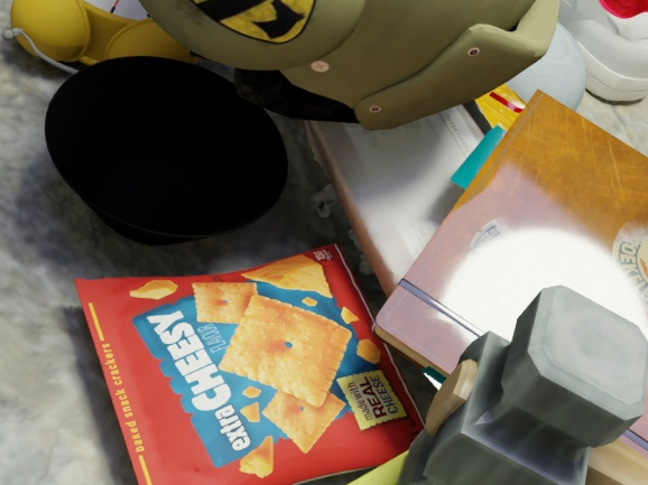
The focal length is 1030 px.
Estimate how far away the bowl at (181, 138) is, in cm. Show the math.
Edge pixels: (47, 149), (286, 151)
Physical size ≈ 12.6 cm
Size in the image = √((286 - 47)² + (151 - 149)²) = 239 px
Depth = focal length × physical size / size in the image = 1030 × 12.6 / 239 = 54.3 cm
